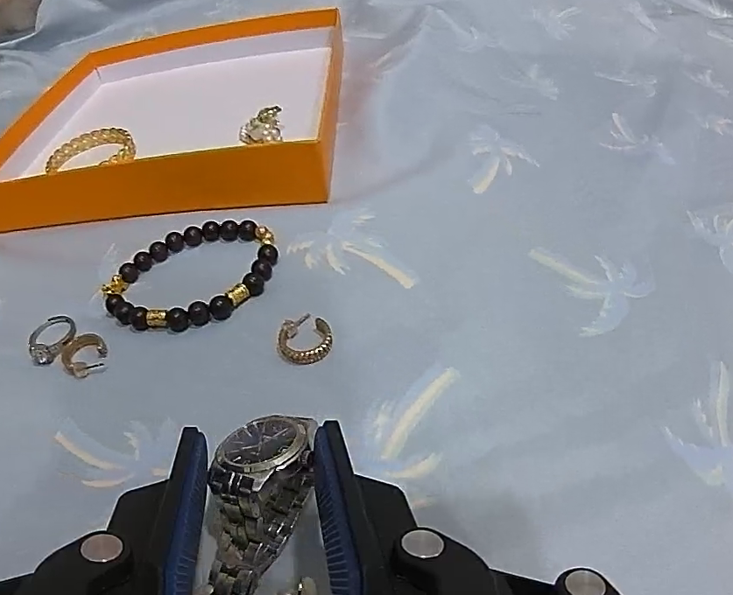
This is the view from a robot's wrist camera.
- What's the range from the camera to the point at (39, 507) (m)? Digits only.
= 0.134
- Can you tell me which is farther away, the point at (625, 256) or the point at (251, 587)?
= point at (625, 256)
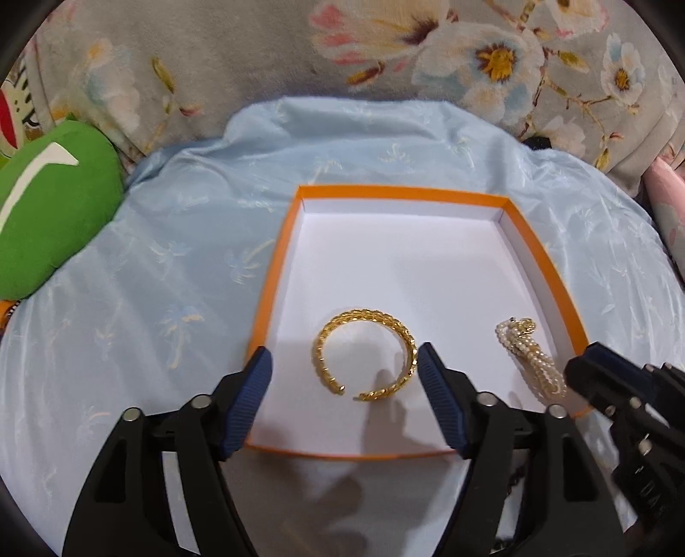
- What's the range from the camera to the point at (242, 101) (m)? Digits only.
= 0.295
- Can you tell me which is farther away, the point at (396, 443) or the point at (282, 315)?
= point at (282, 315)
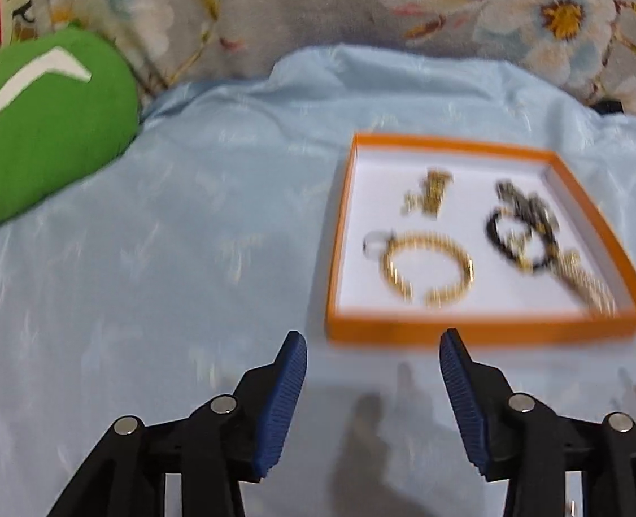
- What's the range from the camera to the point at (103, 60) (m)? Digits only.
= 0.373
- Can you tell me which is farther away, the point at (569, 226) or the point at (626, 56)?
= point at (626, 56)
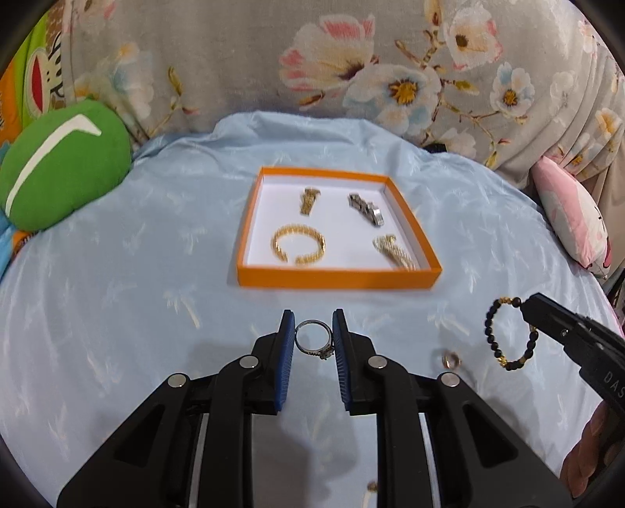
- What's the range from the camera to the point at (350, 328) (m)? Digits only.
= 0.204
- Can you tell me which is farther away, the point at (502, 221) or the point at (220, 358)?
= point at (502, 221)
